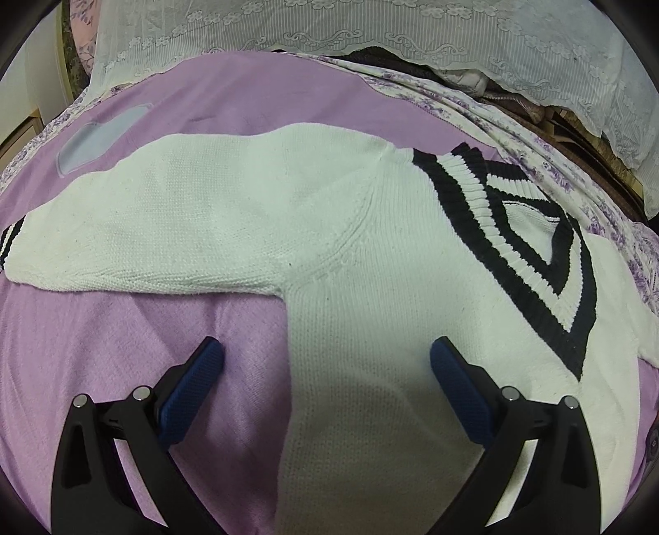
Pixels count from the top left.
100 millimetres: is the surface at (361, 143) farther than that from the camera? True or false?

True.

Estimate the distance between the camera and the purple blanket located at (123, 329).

Roughly 87 millimetres.

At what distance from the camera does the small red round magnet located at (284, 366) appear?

No small red round magnet in this image.

